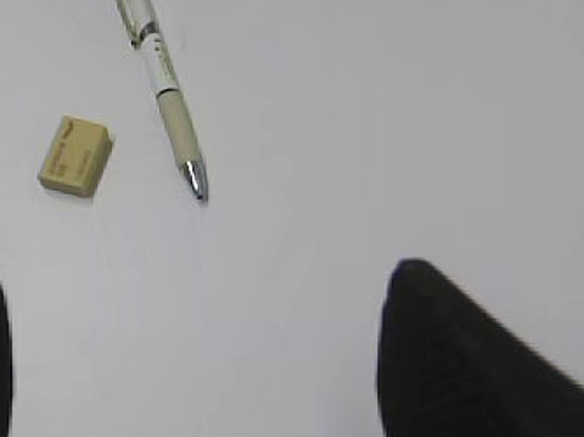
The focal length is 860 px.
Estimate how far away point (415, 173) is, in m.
0.374
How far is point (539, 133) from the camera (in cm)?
38.3
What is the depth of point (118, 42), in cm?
41.3
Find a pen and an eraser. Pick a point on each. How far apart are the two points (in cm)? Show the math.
Pen: at (159, 79), depth ≈ 39.3 cm
Eraser: at (76, 154), depth ≈ 37.1 cm
Offset across the image ≈ 4.9 cm
Depth offset = 39.3 - 37.1 = 2.2 cm
Distance = √(offset across the image² + depth offset²) = √(4.9² + 2.2²) = 5.4 cm
